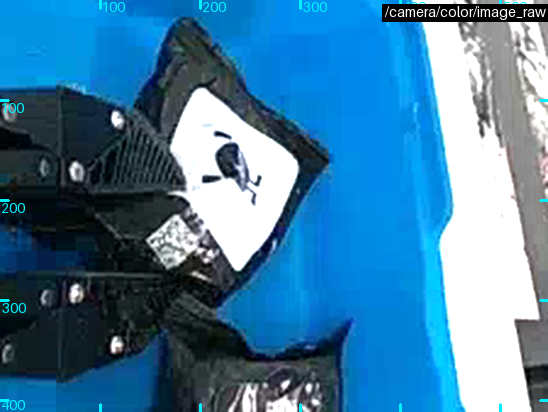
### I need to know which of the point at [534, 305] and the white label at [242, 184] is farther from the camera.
The point at [534, 305]

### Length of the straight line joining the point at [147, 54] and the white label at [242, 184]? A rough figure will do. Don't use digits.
Seventy-seven millimetres

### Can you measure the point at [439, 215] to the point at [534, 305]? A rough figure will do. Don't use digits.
One thousand eight hundred seventy-five millimetres

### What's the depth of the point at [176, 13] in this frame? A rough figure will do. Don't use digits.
Two hundred forty-four millimetres

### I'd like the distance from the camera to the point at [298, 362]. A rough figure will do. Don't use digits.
Two hundred five millimetres

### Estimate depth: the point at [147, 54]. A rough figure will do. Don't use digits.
Two hundred forty-one millimetres

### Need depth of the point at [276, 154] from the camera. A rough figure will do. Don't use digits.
Two hundred twenty-seven millimetres

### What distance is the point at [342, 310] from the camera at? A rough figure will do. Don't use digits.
Two hundred thirty-one millimetres

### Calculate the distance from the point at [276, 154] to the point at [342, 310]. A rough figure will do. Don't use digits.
Seventy-four millimetres

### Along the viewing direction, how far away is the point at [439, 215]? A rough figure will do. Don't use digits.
Two hundred sixteen millimetres

